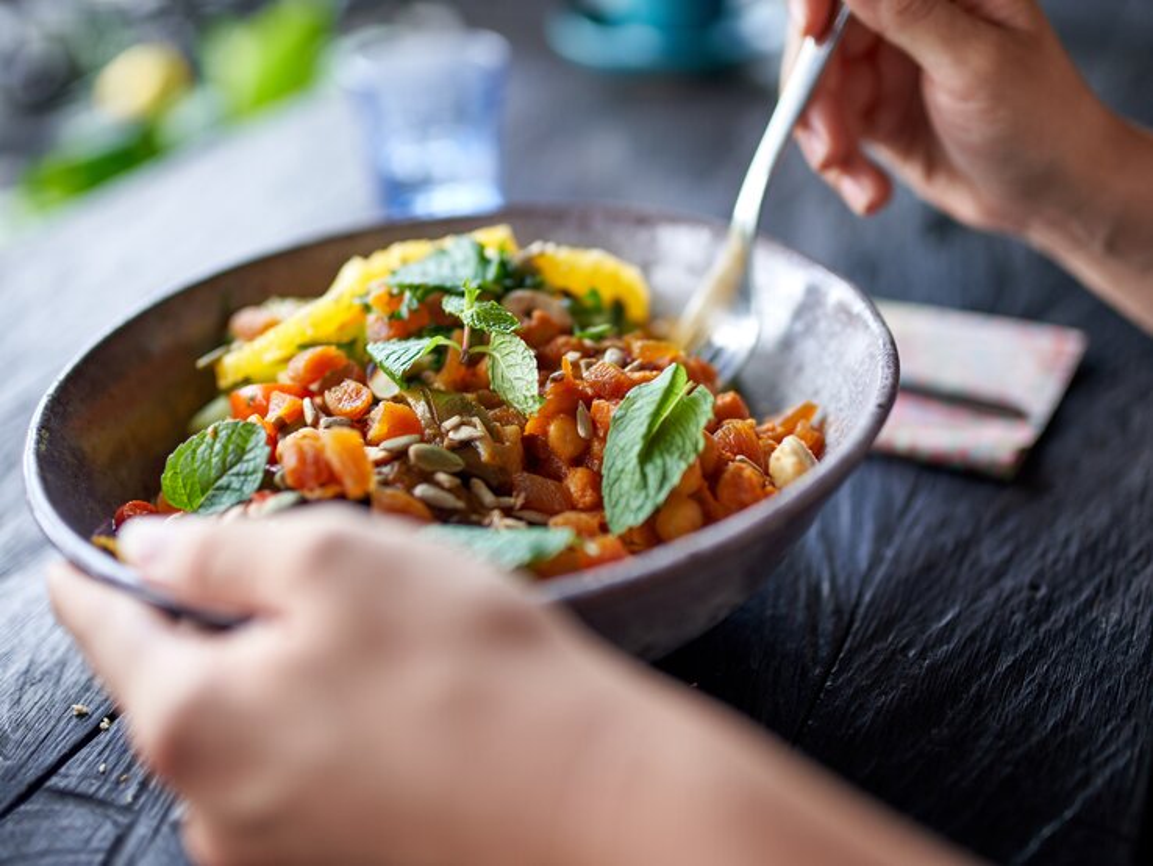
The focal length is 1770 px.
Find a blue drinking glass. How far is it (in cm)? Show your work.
Position in the image: (430, 116)
Opposite edges: (408, 30), (456, 214)
Size in the image = sqrt((456 - 408)^2 + (214 - 30)^2) = 190 px
Real size: about 8.5 cm
Distance from the camera = focal length * real size / size in the image = 1770 * 8.5 / 190 = 79.2 cm
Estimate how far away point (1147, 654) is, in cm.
47.0
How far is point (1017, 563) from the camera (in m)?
0.509
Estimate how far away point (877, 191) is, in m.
0.640
